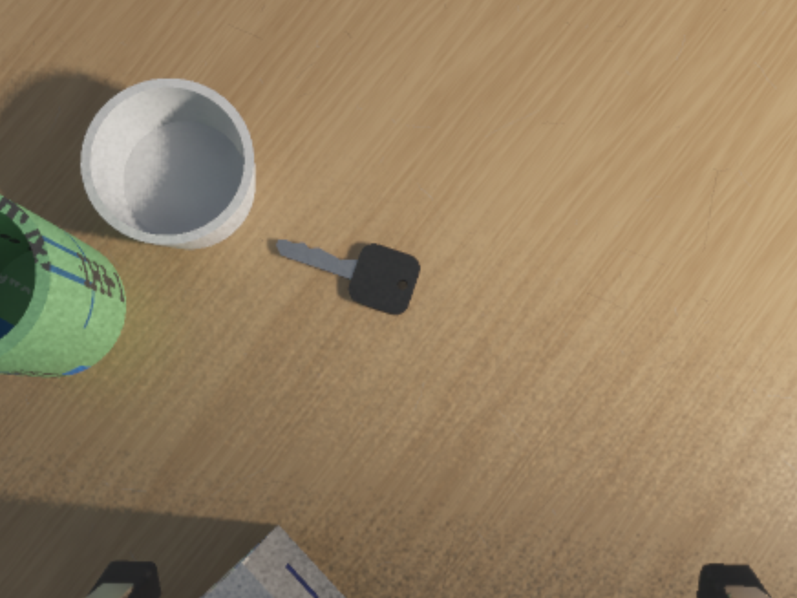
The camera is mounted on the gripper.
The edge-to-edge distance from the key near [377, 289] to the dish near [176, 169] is 15 millimeters.
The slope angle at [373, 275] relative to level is 0 deg.
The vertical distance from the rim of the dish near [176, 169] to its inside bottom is 19 millimeters.
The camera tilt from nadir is 10 deg.
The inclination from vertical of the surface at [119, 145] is 11 deg.
